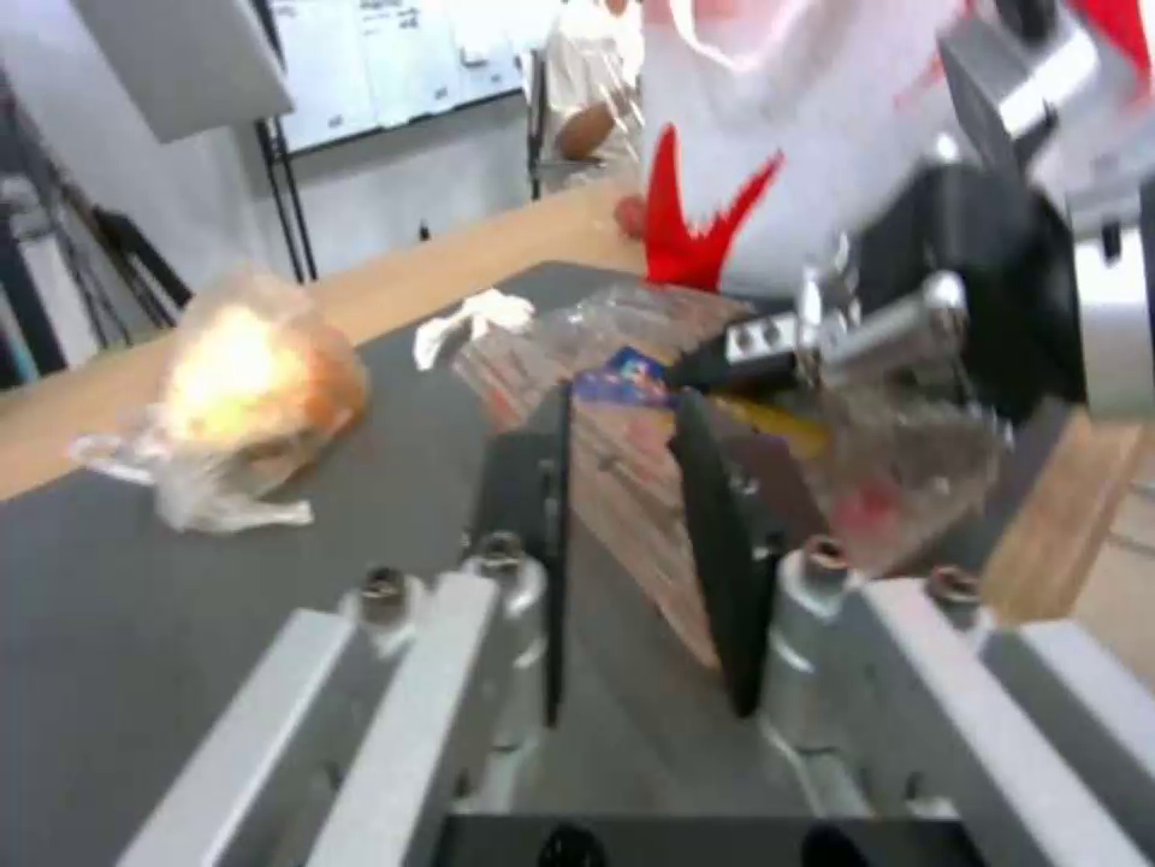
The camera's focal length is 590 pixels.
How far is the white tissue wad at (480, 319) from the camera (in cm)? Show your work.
Real size ≈ 7.9 cm
Edge pixels: (413, 348), (528, 299)
Size in the image = √((528 - 413)² + (348 - 299)²) = 125 px
Distance from the camera = focal length · real size / size in the image = 590 · 7.9 / 125 = 37.3 cm
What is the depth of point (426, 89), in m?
2.666
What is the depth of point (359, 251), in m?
2.761
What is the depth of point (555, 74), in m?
1.902
